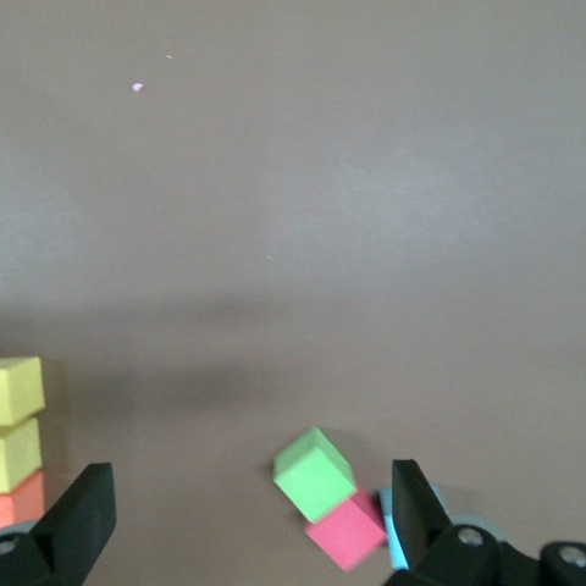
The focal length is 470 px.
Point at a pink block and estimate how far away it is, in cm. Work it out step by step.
Location: (352, 531)
Edges: (323, 551), (377, 508)
Size in the image = √((377 - 323)² + (551 - 508)²) = 69 px
True size ≈ 7.2 cm
Distance from the camera = focal length · true size / size in the image = 470 · 7.2 / 69 = 49.0 cm
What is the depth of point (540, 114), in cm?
49.1
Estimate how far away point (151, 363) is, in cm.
53.6
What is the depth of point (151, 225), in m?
0.522
